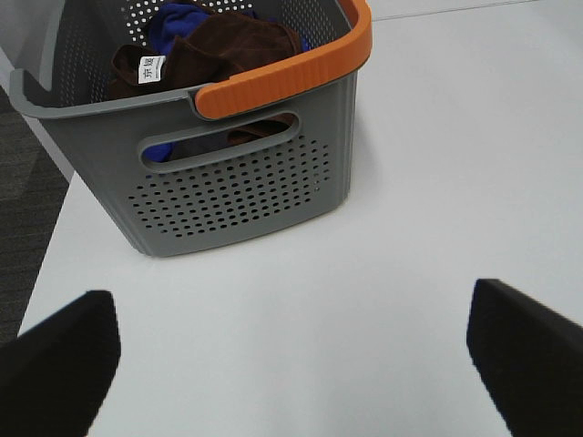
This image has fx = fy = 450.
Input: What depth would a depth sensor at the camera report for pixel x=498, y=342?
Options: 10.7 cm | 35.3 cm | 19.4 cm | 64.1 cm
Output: 10.7 cm
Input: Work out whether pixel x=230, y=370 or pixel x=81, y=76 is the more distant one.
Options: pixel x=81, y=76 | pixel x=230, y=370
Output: pixel x=81, y=76
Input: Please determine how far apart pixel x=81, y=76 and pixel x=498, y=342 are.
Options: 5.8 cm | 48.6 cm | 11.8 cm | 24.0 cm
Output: 48.6 cm
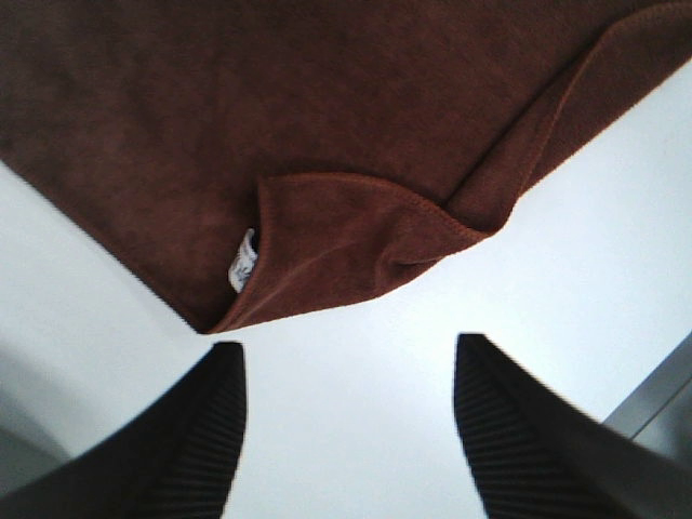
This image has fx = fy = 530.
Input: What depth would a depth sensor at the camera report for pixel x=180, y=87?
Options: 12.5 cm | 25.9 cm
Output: 25.9 cm
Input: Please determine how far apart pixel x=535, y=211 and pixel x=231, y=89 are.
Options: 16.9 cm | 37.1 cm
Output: 16.9 cm
